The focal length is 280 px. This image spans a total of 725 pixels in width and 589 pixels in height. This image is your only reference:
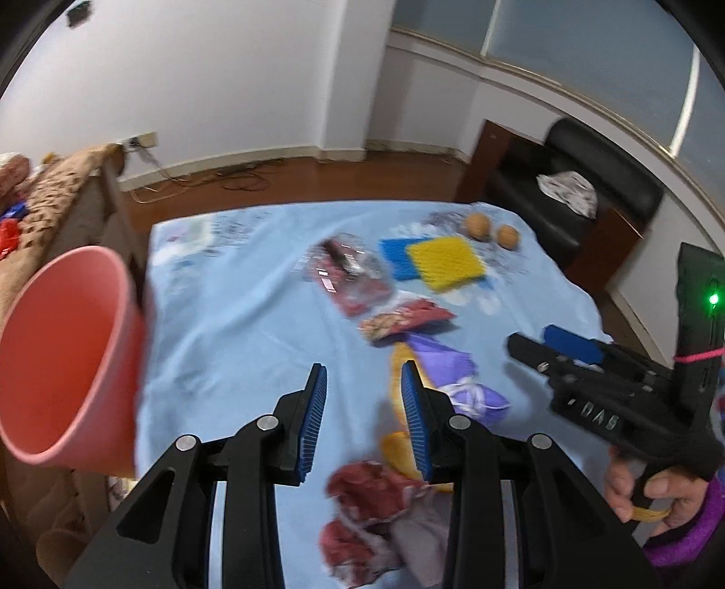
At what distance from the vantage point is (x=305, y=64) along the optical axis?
3.655ft

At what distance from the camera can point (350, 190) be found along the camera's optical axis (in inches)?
55.71

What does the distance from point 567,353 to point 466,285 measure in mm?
141

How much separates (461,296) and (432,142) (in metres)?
2.217

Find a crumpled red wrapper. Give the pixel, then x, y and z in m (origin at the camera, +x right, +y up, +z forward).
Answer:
(375, 512), at (0.007, -0.114, 0.118)

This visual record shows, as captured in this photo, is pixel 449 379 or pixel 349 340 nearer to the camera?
pixel 449 379

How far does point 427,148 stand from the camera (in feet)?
6.661

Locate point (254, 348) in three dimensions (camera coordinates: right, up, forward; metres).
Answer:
(-0.084, -0.038, 0.202)

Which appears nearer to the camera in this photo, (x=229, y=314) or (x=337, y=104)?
(x=229, y=314)

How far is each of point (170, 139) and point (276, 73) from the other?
69.1 centimetres

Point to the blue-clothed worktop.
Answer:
(236,326)

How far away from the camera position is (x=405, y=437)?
15.7cm

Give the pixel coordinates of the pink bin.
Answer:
(68, 357)

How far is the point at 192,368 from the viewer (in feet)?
0.572

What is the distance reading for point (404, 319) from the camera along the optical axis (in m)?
0.214

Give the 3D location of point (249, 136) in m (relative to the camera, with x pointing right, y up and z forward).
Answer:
(-0.658, 0.945, 1.325)

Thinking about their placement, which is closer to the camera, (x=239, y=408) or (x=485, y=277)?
(x=239, y=408)

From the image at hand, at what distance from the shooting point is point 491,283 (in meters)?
0.303

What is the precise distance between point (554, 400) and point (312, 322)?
0.610 ft

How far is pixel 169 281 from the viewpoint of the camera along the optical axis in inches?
8.37
